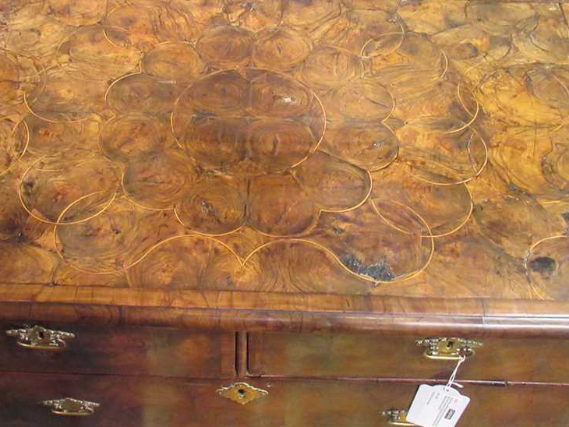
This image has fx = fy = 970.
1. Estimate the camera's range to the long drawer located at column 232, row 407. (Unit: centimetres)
112.8
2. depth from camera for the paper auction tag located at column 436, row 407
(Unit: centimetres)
109.1
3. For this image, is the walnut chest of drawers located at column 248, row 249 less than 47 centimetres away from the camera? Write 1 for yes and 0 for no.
0
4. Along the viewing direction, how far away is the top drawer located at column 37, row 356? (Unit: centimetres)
106.6
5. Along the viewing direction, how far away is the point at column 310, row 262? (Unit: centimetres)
100.3
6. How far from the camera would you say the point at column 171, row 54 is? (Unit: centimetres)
117.9
